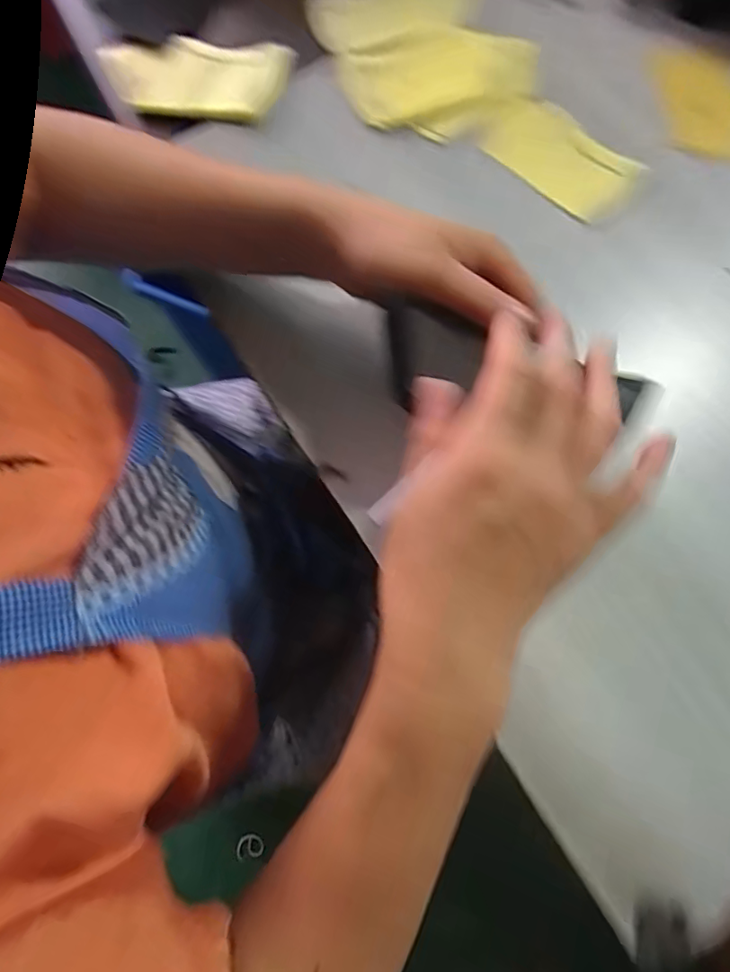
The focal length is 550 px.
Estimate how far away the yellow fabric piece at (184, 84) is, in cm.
44.6
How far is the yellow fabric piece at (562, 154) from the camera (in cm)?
43.2
